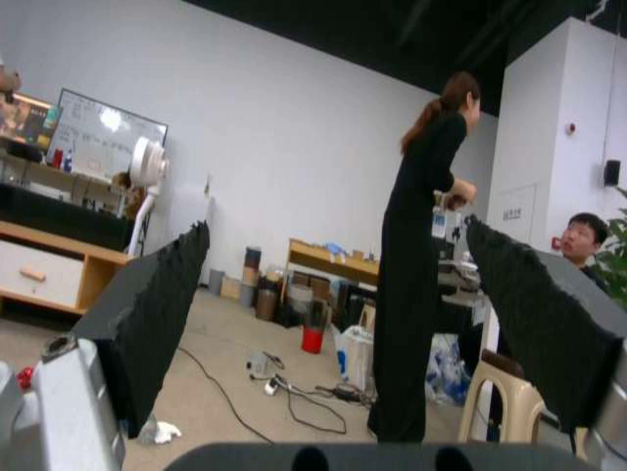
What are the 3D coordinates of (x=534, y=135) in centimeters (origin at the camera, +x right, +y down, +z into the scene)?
(265.4, -87.6, 377.9)

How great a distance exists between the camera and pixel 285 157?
509.8 cm

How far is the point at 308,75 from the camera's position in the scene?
17.215 feet

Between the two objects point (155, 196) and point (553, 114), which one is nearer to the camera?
point (155, 196)

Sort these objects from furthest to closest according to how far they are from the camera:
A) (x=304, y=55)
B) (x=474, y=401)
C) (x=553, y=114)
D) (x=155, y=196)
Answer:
(x=304, y=55) > (x=553, y=114) > (x=155, y=196) > (x=474, y=401)

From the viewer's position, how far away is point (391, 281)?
1340mm

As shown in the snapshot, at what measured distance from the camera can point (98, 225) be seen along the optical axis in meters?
2.005

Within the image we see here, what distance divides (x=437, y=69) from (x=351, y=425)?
529.0 cm

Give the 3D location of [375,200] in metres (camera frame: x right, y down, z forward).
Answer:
(1.030, -0.406, 5.281)

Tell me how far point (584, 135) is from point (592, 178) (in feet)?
1.241

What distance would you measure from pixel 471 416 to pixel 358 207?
3.991m

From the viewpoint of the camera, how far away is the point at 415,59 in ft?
18.192

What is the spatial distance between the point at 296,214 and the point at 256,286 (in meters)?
1.214

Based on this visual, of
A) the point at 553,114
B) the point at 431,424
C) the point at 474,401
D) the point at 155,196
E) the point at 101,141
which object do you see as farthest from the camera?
the point at 101,141

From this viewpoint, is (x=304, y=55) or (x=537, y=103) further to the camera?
(x=304, y=55)

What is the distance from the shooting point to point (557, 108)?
3.542 metres

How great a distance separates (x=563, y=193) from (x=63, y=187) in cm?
503.7

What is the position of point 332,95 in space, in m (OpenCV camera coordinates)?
(0.326, -1.720, 5.289)

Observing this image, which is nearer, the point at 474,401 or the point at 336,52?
the point at 474,401

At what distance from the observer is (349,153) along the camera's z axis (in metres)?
5.266

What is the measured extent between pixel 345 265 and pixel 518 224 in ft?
6.903

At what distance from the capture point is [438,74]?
5596mm

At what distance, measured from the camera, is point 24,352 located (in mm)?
1468
